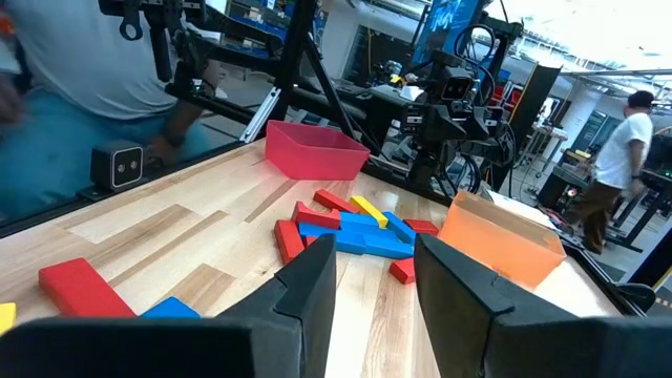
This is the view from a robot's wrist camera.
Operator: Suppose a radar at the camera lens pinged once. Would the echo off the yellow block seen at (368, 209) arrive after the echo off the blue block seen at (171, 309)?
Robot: Yes
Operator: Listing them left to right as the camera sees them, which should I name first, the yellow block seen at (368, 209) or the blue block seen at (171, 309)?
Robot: The blue block
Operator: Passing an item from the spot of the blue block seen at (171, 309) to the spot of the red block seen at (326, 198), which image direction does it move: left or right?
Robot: Right
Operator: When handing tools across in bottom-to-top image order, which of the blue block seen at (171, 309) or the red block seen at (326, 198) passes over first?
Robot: The blue block
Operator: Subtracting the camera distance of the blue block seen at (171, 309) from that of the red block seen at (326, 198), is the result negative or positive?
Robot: Positive
